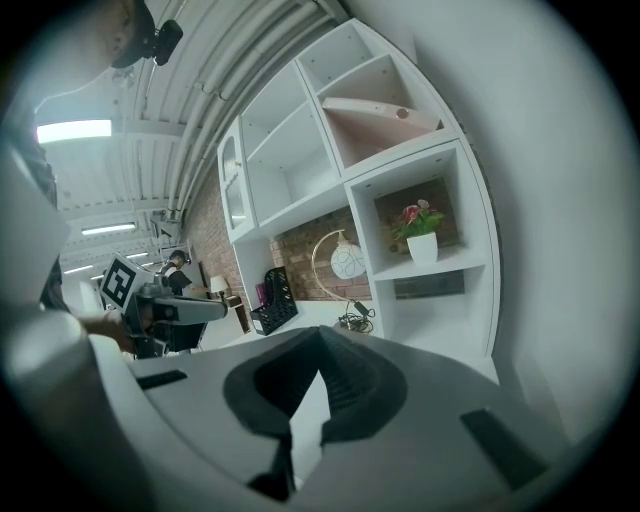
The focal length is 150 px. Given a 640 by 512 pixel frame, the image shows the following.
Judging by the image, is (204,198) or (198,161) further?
(204,198)

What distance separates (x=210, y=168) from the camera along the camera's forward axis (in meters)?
1.578

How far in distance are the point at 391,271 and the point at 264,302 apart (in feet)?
2.373

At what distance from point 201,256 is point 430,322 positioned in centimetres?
300.9

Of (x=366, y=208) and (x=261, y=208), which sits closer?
(x=366, y=208)

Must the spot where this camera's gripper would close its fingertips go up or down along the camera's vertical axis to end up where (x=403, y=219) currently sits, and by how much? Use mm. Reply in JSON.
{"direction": "up", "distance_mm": 139}

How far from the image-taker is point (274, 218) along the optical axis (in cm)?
54.0

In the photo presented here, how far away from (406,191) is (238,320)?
1834mm

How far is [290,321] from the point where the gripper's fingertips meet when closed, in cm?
77.3

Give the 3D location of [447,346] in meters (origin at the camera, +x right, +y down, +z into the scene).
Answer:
(0.350, 0.252, 0.300)

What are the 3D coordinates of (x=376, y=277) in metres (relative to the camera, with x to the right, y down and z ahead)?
(0.141, 0.057, 0.358)

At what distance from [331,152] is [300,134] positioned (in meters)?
0.280

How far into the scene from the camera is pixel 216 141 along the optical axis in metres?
1.236

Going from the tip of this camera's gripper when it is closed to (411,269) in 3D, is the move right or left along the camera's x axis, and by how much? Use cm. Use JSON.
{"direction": "right", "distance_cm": 22.1}

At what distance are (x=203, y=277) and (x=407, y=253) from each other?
3008mm

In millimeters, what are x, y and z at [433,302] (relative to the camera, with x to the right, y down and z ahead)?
(414, 175, 458)

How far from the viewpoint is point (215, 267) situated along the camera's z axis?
1.858 metres

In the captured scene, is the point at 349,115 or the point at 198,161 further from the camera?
the point at 198,161

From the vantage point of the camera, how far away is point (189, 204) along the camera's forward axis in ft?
7.339

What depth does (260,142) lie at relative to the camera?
667 millimetres

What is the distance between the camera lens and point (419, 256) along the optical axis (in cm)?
31.8

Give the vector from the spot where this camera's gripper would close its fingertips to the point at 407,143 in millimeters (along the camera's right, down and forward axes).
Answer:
(197, -293, 148)

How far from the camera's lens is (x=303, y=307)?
0.857m

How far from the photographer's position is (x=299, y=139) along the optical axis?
21.40 inches

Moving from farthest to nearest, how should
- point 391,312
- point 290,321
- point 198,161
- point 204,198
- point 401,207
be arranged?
point 204,198
point 198,161
point 290,321
point 401,207
point 391,312

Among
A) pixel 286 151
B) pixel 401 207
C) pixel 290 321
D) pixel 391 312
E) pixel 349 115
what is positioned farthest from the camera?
pixel 290 321

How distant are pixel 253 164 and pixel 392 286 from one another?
31.55 inches
